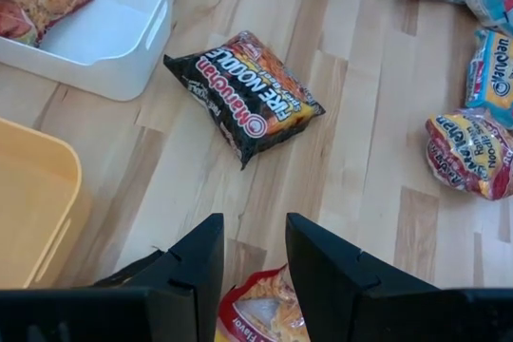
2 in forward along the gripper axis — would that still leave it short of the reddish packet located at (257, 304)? Yes.
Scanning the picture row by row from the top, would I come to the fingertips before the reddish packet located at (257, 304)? Yes.
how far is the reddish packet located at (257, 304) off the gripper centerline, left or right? Right 1.6 cm.
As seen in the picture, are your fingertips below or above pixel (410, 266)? Above.
